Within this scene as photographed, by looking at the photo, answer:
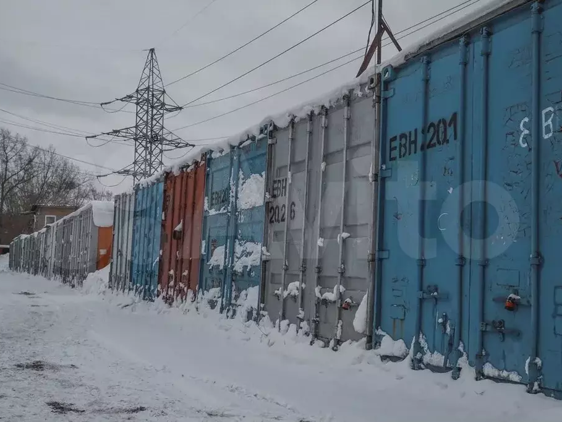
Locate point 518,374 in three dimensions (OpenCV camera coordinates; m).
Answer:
(1.96, 1.35, 4.65)

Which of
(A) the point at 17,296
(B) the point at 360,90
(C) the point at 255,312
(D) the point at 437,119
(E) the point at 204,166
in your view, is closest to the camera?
(D) the point at 437,119

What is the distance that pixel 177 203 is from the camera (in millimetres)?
13065

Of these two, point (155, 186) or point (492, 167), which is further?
point (155, 186)

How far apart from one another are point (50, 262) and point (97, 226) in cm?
1312

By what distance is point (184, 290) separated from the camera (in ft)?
39.2

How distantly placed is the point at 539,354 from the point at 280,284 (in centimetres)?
440

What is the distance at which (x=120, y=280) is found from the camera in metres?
17.0

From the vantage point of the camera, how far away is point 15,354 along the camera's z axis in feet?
24.1

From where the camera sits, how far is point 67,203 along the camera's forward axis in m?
71.7

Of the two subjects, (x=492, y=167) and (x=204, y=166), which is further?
(x=204, y=166)

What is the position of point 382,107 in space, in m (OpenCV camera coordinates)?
(1.21, -1.23, 6.69)

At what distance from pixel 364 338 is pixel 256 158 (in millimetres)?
4137

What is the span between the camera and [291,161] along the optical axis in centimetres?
843

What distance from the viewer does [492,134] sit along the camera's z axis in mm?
5179

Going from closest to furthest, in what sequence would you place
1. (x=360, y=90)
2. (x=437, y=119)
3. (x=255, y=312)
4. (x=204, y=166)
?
(x=437, y=119)
(x=360, y=90)
(x=255, y=312)
(x=204, y=166)

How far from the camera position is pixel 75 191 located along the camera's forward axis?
74.0m

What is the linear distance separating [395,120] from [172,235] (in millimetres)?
7694

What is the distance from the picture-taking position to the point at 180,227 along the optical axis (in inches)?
493

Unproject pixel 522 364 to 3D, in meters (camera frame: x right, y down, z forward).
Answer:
(1.99, 1.26, 4.63)

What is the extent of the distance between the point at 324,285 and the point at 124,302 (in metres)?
9.01

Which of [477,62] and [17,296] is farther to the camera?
[17,296]

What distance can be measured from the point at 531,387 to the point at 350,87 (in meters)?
4.20
